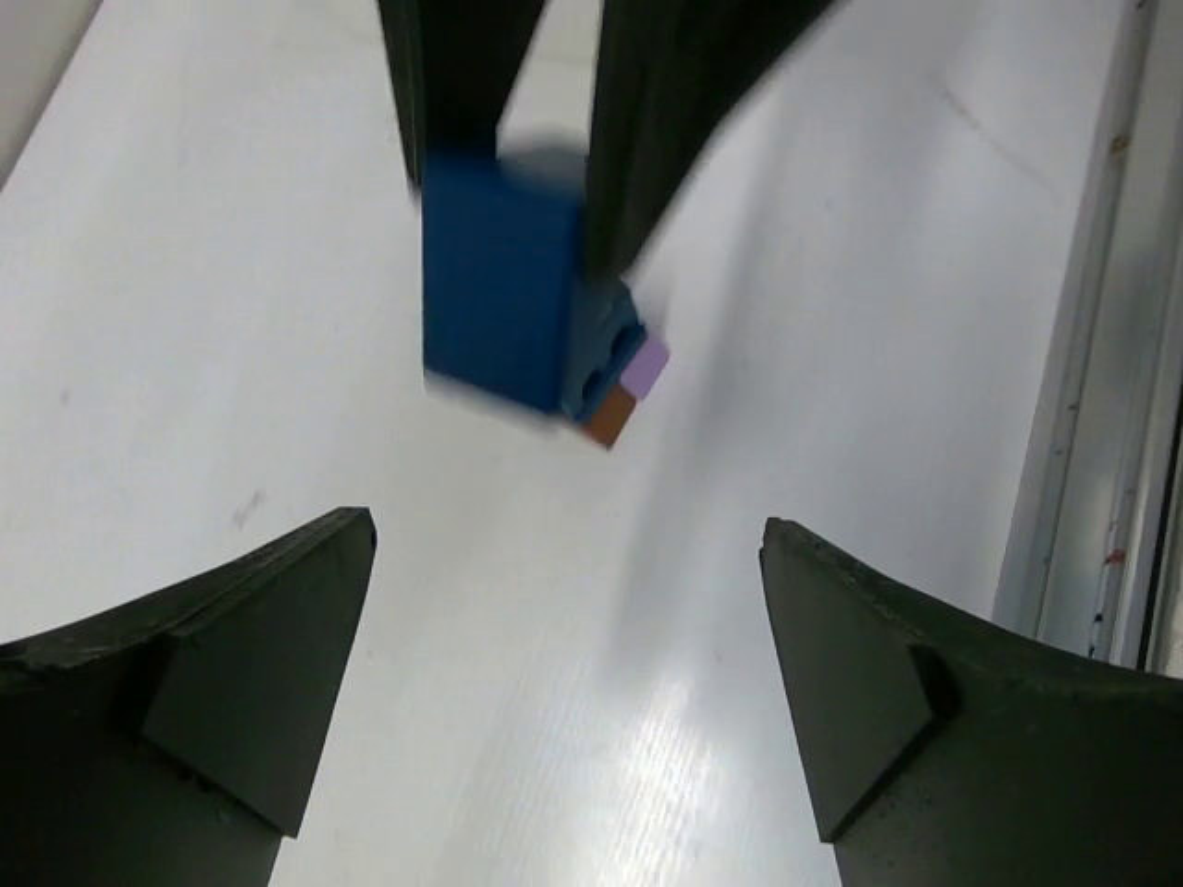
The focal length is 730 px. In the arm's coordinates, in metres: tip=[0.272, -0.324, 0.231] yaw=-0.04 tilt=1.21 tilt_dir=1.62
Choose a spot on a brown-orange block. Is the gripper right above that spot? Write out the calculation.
Brown-orange block: pixel (610, 420)
Going straight down, the gripper lands at: (678, 620)
Error right in the image: about -0.029 m
Error up in the image: about 0.099 m
Image right, in the arm's axes = (cos(yaw), sin(yaw)) = (cos(-0.04), sin(-0.04)) = (0.999, -0.040)
Image up, in the arm's axes = (-sin(yaw), cos(yaw)) = (0.040, 0.999)
Move = error right * image right + error up * image up = -0.029 * (0.999, -0.040) + 0.099 * (0.040, 0.999) = (-0.025, 0.100) m
Target = tip + move = (0.272, -0.324) + (-0.025, 0.100) = (0.247, -0.224) m
Length of the move = sqrt((-0.025)^2 + 0.100^2) = 0.103 m
Lined up (within 0.02 m)? 0.103 >= 0.02, so no
